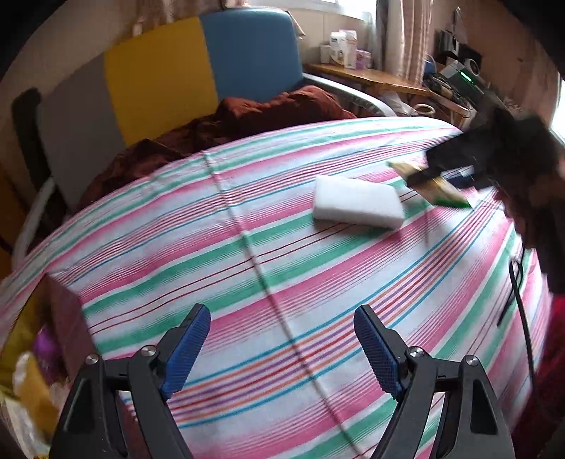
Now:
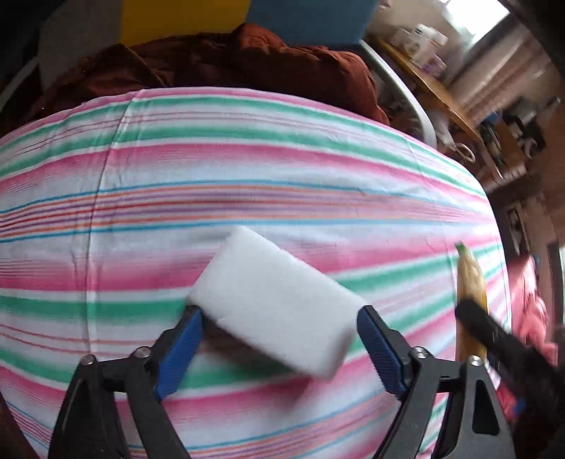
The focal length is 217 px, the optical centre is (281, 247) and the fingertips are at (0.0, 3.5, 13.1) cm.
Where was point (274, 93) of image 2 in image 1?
[284, 129]
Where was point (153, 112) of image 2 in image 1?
[227, 155]
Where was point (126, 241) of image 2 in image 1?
[257, 204]
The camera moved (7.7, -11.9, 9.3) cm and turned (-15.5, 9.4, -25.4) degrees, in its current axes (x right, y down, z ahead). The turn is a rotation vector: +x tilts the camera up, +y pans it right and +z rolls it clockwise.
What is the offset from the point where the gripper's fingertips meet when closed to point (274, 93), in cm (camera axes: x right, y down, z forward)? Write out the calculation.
Match in image 1: (284, 129)
Lens distortion: too large to triangulate
Depth ≈ 20.4 cm
Right of the camera ≈ -0.7 cm
Down from the camera ≈ -17.7 cm
Offset = (right, down, depth) - fingertips = (-0.7, -17.7, 20.4) - (0.0, 3.5, 13.1) = (-0.7, -21.2, 7.3) cm
Between the fingers? no
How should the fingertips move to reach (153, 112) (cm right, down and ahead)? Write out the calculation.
Match in image 1: (227, 155)
Lens distortion: too large to triangulate
Depth ≈ 14.5 cm
Right of the camera ≈ -11.8 cm
Down from the camera ≈ -12.4 cm
Offset = (right, down, depth) - fingertips = (-11.8, -12.4, 14.5) - (0.0, 3.5, 13.1) = (-11.8, -15.9, 1.4) cm
Between the fingers? no
